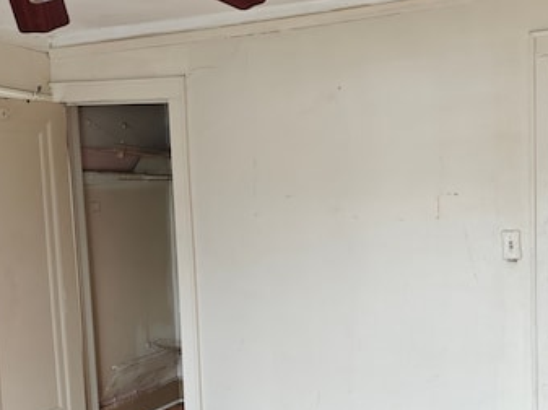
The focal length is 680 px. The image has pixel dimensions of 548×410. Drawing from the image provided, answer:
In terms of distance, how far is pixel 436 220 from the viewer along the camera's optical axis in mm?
2952

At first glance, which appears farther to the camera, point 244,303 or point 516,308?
point 244,303

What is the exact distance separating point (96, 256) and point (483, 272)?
250cm

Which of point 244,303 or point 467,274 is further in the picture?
point 244,303

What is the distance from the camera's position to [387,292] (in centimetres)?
308

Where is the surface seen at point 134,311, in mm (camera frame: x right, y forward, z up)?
(-936, 4593, -721)

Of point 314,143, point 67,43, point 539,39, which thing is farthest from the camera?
point 67,43

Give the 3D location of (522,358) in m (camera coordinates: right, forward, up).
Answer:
(1.06, 2.77, -0.65)

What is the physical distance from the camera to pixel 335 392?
127 inches

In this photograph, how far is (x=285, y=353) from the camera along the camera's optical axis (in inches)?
131

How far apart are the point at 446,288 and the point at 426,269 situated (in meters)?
0.12

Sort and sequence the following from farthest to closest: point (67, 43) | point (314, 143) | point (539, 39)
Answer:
1. point (67, 43)
2. point (314, 143)
3. point (539, 39)

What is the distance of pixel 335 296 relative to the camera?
3.20 metres

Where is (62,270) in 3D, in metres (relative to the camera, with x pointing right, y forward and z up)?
(-1.19, 3.91, -0.38)

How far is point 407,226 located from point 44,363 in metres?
2.14

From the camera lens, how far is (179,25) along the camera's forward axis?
11.7ft

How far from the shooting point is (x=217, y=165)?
3.50 meters

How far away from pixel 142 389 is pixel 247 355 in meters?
1.47

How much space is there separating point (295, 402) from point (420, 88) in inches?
64.2

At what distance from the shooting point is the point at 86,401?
4.13m

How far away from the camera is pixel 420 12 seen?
2.98 metres

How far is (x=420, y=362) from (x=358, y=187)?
0.85 m

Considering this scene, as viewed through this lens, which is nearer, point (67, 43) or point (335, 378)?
point (335, 378)
